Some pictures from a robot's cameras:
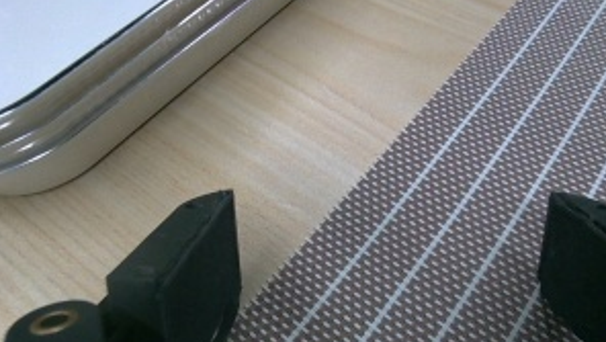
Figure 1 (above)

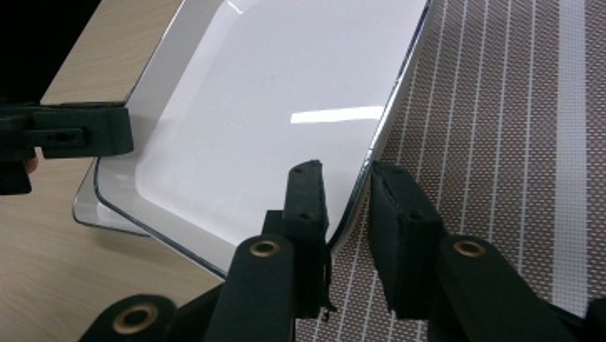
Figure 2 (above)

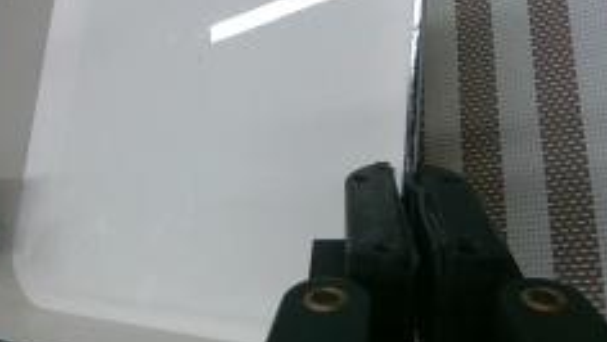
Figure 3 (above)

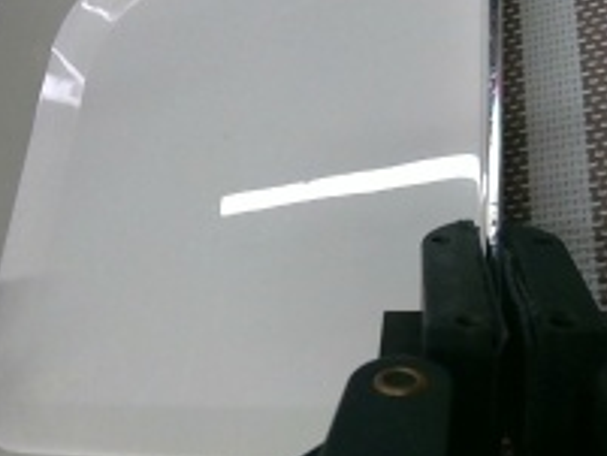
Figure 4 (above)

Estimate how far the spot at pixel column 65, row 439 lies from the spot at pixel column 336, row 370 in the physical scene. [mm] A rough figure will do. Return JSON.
{"result_mm": 77}
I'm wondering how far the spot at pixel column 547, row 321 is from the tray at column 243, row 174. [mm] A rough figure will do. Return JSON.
{"result_mm": 97}
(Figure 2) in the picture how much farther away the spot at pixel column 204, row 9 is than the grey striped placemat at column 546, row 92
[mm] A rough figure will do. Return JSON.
{"result_mm": 29}
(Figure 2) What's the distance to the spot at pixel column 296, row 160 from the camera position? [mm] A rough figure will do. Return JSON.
{"result_mm": 151}
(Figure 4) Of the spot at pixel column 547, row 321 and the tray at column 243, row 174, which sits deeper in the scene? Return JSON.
{"result": "tray at column 243, row 174"}
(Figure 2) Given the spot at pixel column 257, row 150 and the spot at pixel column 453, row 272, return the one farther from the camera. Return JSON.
{"result": "spot at pixel column 257, row 150"}
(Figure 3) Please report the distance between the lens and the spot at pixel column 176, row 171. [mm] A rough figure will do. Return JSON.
{"result_mm": 158}
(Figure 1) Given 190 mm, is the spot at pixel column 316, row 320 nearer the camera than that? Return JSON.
{"result": true}
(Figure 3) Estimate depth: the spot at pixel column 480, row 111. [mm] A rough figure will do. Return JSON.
{"result_mm": 164}
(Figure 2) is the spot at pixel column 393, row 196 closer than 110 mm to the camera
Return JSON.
{"result": true}
